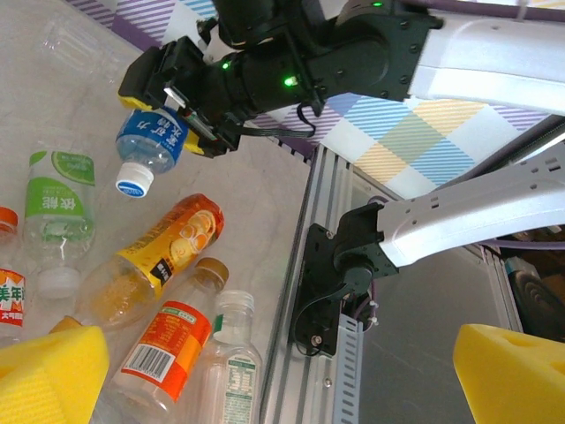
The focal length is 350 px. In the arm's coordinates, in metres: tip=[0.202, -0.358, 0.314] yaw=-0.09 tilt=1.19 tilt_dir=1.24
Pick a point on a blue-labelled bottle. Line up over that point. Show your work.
Blue-labelled bottle: at (150, 145)
Spot straight below the gripper: below the image
Error right in the image ≈ -0.041 m
Error up in the image ≈ 0.226 m
Image right, in the arm's axes = (cos(yaw), sin(yaw)) = (cos(-0.09), sin(-0.09)) = (0.996, -0.090)
Image up, in the arm's axes = (-sin(yaw), cos(yaw)) = (0.090, 0.996)
Move = error right × image right + error up × image up = -0.041 × (0.996, -0.090) + 0.226 × (0.090, 0.996) = (-0.020, 0.229) m
Target = tip + move = (0.202, -0.358) + (-0.020, 0.229) = (0.182, -0.129) m
Distance to move = √((-0.020)² + 0.229²) = 0.230 m
Lined up before moving (within 0.02 m)? 0.230 ≥ 0.02, so no
